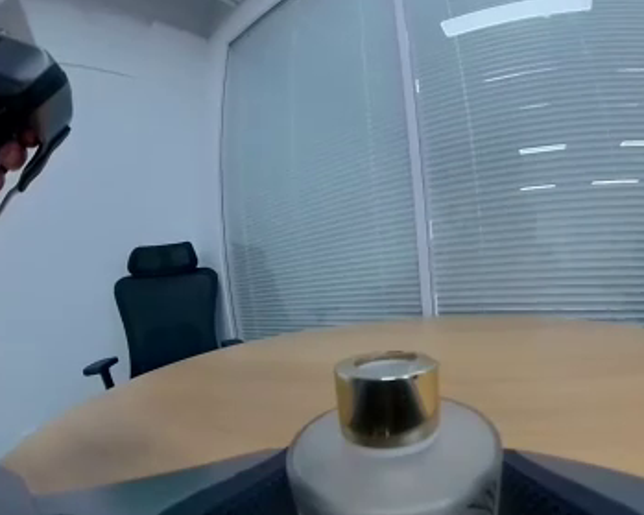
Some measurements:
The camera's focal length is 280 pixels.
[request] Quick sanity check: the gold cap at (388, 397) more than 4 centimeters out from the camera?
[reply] yes
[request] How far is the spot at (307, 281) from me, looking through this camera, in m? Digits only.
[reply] 1.124
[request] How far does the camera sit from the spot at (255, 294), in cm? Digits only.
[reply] 134.9
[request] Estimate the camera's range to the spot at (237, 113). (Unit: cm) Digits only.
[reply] 146.4
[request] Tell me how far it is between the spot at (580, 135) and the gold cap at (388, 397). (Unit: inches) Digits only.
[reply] 33.8
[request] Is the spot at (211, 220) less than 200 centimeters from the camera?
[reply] yes
